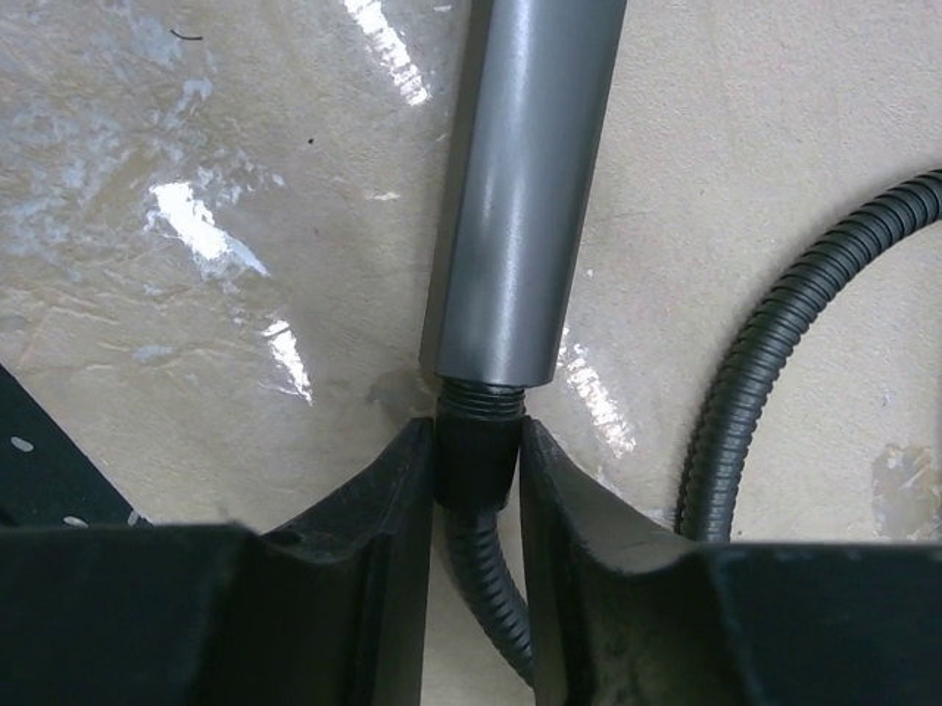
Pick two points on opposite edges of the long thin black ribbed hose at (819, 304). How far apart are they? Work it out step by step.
Actual span ≈ 10.7 cm
Endpoints: (682, 514), (898, 185)
Apparent span = √((898 - 682)² + (514 - 185)²) = 394 px
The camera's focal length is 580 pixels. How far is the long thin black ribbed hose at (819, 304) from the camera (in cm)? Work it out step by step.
Depth = focal length × actual span / apparent span = 580 × 10.7 / 394 = 15.8 cm
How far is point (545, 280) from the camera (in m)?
0.129
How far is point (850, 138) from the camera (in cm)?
15.7
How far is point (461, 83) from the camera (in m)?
0.128
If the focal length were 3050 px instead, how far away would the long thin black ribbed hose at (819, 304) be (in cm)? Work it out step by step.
Depth = focal length × actual span / apparent span = 3050 × 10.7 / 394 = 82.8 cm
